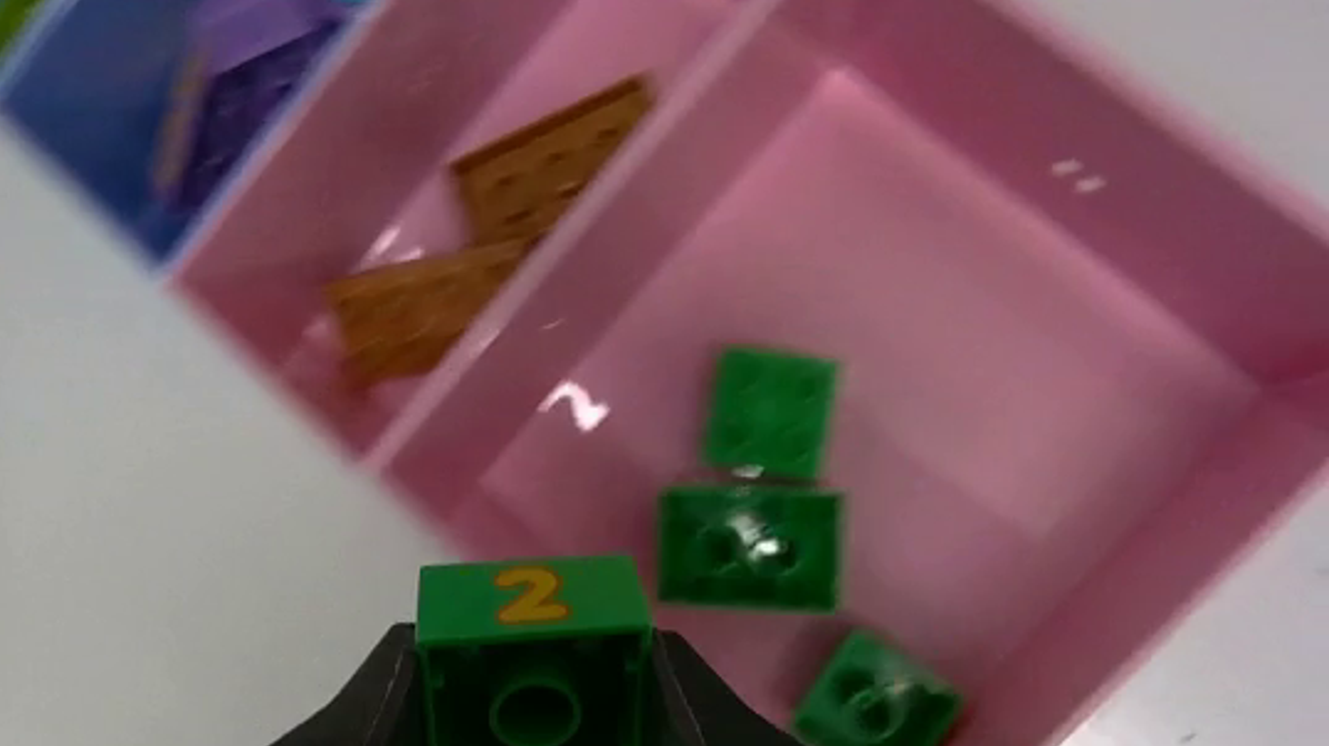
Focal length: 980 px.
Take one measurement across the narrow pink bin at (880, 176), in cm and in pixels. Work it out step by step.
Actual size ≈ 22.3 cm
Opposite edges: (378, 20), (1193, 597)
Apparent size = sqrt((1193 - 378)^2 + (597 - 20)^2) = 999 px
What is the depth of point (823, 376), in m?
0.256
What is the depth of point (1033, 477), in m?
0.256
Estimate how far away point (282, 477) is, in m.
0.311
